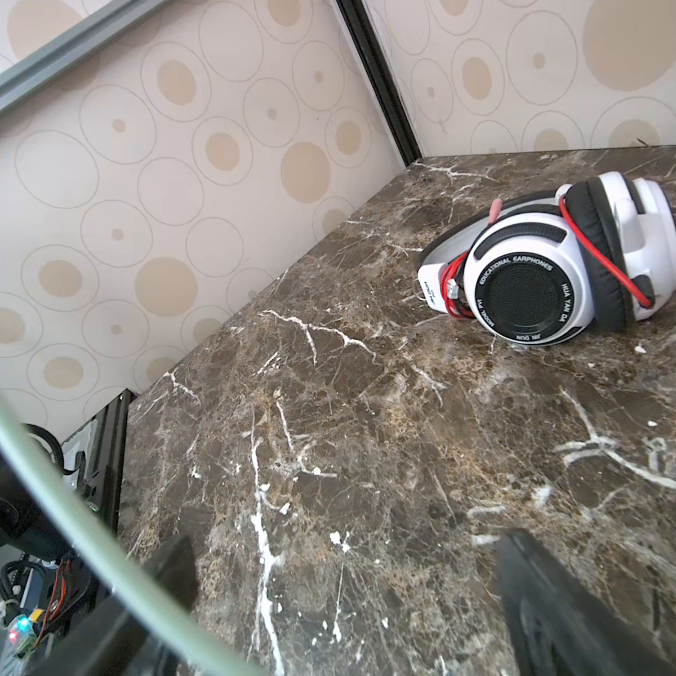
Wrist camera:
For the next grasp on the white headphones at (573,261), shift left or shift right? Use a full sentence.
Aligning the TCP with the white headphones at (573,261) requires a shift to the right.
Under 50 centimetres from my fingertips to the earcup at (614,313)? True or false?
True.
To aim at the white headphones at (573,261), must I shift up or down in what my camera sees? Use a full sentence.
For the fingers to point right at the white headphones at (573,261), the wrist-cam view says move up.
